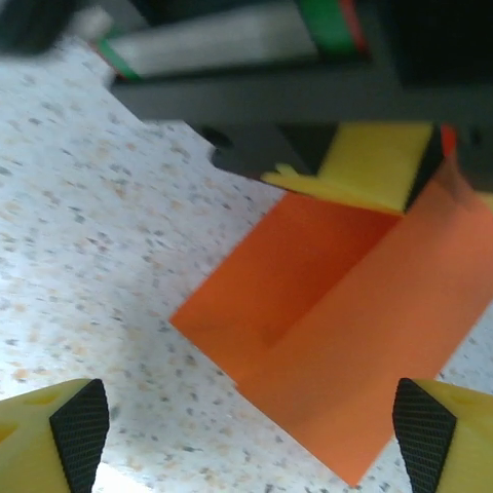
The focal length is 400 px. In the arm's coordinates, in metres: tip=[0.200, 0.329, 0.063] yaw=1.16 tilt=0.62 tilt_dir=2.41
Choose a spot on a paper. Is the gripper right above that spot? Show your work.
Paper: pixel (356, 318)
Going straight down, the gripper lands at: (218, 365)
Gap right in the picture ≈ 0.054 m
Gap up in the picture ≈ 0.016 m
Picture right, in the arm's axes = (cos(yaw), sin(yaw)) = (cos(1.16), sin(1.16)) = (0.399, 0.917)
Picture up, in the arm's axes = (-sin(yaw), cos(yaw)) = (-0.917, 0.399)
Move = gap right · picture right + gap up · picture up = 0.054 · (0.399, 0.917) + 0.016 · (-0.917, 0.399) = (0.007, 0.056) m
Target = tip + move = (0.200, 0.329) + (0.007, 0.056) = (0.207, 0.385) m
Length of the move = √(0.007² + 0.056²) = 0.056 m
Lined up (within 0.02 m)? 0.056 ≥ 0.02, so no
